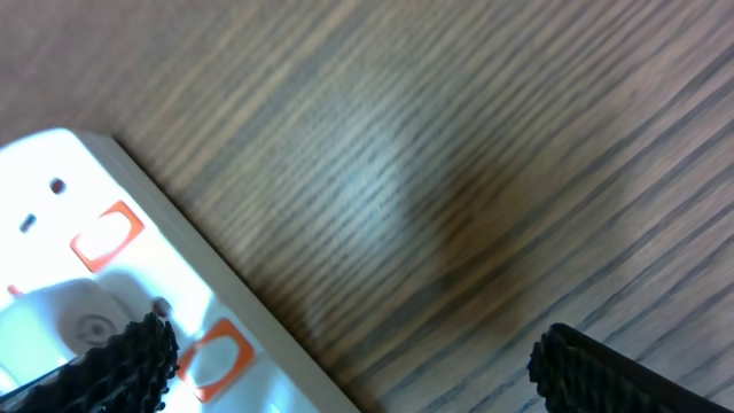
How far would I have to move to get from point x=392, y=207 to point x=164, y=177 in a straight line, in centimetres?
approx. 9 centimetres
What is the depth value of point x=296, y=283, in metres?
approx. 0.13 metres
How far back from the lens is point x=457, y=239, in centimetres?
approx. 12 centimetres
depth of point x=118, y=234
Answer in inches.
approx. 5 inches
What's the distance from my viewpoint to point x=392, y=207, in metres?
approx. 0.13 metres
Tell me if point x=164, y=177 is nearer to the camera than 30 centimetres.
yes
